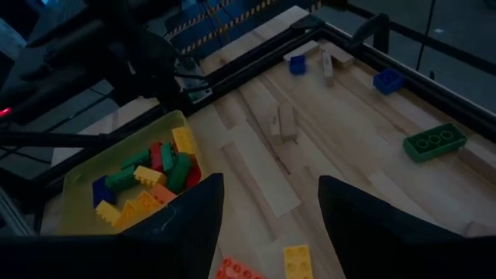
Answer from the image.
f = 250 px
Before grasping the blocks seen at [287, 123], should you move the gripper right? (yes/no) Yes
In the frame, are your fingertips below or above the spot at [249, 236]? Above
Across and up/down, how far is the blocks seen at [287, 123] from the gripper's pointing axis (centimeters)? Right 5.2 cm, down 7.1 cm
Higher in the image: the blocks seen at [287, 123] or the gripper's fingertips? The blocks seen at [287, 123]
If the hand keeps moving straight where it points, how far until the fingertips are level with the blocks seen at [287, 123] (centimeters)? Approx. 32.8 cm
